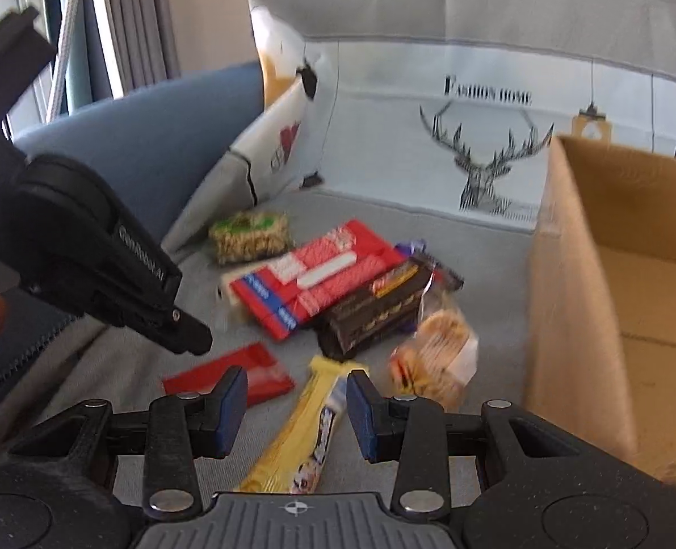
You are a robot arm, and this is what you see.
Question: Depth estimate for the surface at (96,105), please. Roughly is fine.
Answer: Roughly 37 cm.

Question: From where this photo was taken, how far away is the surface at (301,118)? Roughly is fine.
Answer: Roughly 50 cm.

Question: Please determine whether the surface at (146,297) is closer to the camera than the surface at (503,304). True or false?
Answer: True.

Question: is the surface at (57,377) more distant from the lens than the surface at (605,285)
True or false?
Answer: True.

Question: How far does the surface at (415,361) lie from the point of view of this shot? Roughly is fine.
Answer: Roughly 23 cm.

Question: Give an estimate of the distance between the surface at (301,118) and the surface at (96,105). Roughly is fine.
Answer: Roughly 24 cm.

